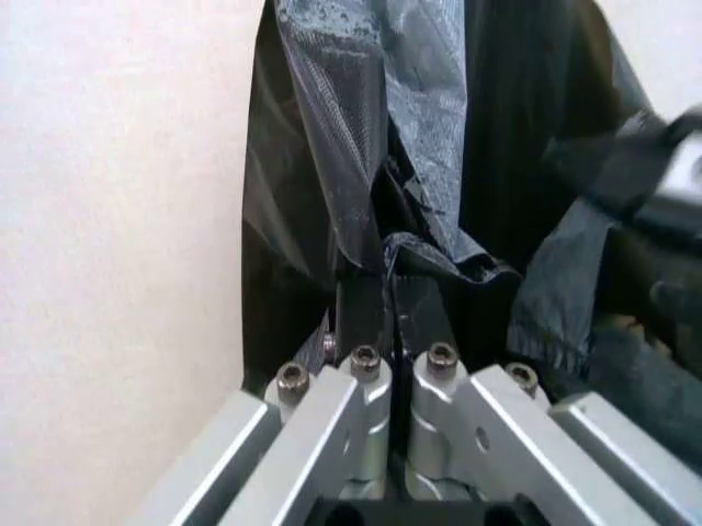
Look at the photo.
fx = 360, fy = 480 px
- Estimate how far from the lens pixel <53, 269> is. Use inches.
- Approx. 9.4 inches.
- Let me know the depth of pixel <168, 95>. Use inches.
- Approx. 8.4 inches.
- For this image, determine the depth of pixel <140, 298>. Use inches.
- Approx. 10.1 inches.
